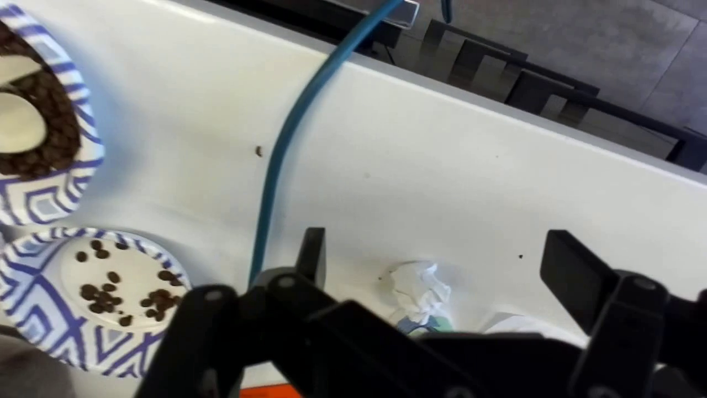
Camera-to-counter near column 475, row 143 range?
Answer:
276 millimeters
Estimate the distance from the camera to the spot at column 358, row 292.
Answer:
337 millimeters
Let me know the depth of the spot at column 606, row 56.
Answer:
1038 millimeters
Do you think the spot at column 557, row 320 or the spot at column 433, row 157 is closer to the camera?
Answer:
the spot at column 433, row 157
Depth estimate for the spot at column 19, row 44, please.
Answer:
235 millimeters
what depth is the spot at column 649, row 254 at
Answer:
320 millimeters
